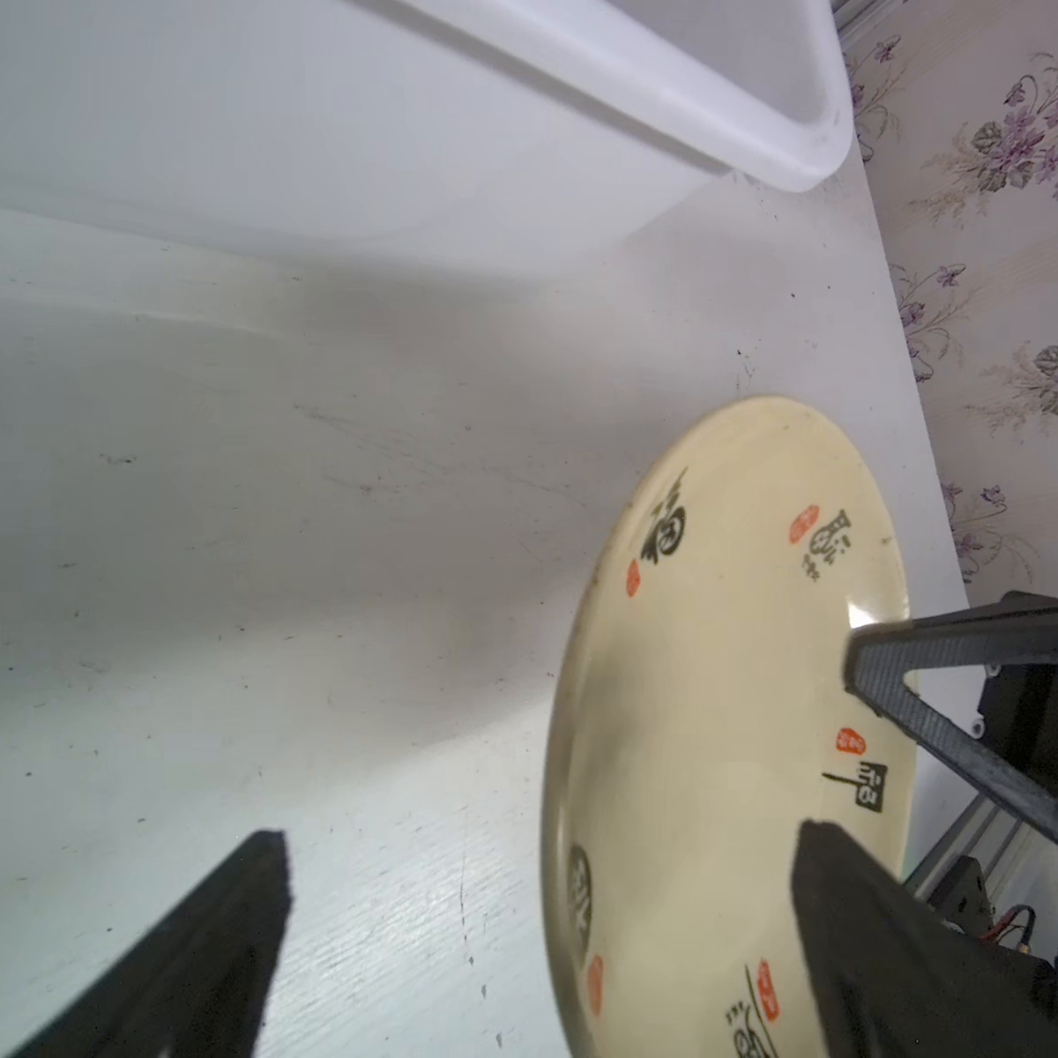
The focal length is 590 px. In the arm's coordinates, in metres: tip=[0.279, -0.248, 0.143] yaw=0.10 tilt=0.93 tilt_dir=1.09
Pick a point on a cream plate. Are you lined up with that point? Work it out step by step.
Cream plate: at (714, 740)
Where the gripper would land if lowered vertically: (549, 857)
Error right in the image ≈ 0.067 m
Error up in the image ≈ 0.012 m
Image right, in the arm's axes = (cos(yaw), sin(yaw)) = (cos(0.10), sin(0.10)) = (0.995, 0.100)
Image up, in the arm's axes = (-sin(yaw), cos(yaw)) = (-0.100, 0.995)
Move = error right × image right + error up × image up = 0.067 × (0.995, 0.100) + 0.012 × (-0.100, 0.995) = (0.065, 0.019) m
Goal = tip + move = (0.279, -0.248) + (0.065, 0.019) = (0.344, -0.229) m
Distance to move = √(0.065² + 0.019²) = 0.068 m
Lined up (within 0.02 m)? 0.068 ≥ 0.02, so no
